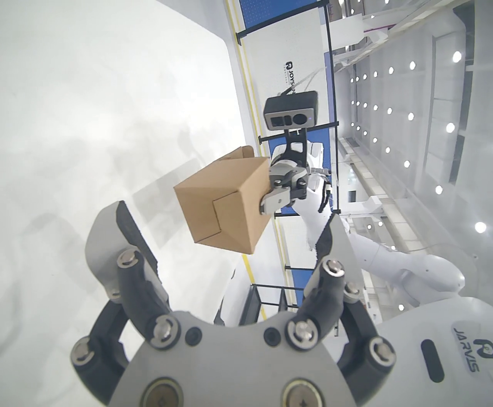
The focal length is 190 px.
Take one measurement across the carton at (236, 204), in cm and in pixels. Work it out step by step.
Real span ≈ 10.2 cm
Edges: (187, 224), (268, 192)
Span in the image = √((268 - 187)² + (224 - 192)²) = 87 px
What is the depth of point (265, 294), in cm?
255.1
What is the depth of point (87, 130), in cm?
18.3
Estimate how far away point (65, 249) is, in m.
0.161
